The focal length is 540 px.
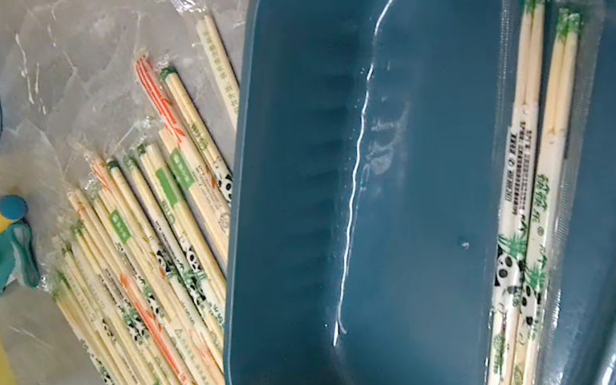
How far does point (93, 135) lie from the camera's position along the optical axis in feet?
1.51

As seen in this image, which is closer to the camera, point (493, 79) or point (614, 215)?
point (614, 215)

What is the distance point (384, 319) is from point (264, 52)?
140 millimetres

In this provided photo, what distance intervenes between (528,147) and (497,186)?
0.02 m

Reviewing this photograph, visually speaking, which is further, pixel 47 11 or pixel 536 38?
pixel 47 11

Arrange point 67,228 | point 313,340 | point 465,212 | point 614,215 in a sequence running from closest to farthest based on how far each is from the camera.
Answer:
point 614,215, point 465,212, point 313,340, point 67,228

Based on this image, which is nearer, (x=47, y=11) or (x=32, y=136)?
(x=47, y=11)

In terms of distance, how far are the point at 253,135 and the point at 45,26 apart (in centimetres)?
32.8

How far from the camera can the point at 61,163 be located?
0.51 metres

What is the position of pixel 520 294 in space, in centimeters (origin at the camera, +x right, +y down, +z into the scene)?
(9.3, 4.1, 22.5)

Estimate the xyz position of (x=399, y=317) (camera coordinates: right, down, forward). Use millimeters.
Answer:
(48, 58, 272)

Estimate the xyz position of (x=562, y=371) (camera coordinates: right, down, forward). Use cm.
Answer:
(11.0, 7.1, 22.2)

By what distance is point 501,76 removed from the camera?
210 millimetres

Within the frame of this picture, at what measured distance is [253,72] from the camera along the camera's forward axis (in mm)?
217

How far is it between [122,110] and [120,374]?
231 mm

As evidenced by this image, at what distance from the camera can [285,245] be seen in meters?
0.26

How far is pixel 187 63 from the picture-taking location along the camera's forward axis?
1.166ft

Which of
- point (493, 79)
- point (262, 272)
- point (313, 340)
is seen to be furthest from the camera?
point (313, 340)

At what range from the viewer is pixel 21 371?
0.72 metres

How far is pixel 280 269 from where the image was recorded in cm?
26.7

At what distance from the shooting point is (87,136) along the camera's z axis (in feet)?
1.54

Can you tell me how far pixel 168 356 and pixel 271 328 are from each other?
0.21 metres

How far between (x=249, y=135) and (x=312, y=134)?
3.2 cm
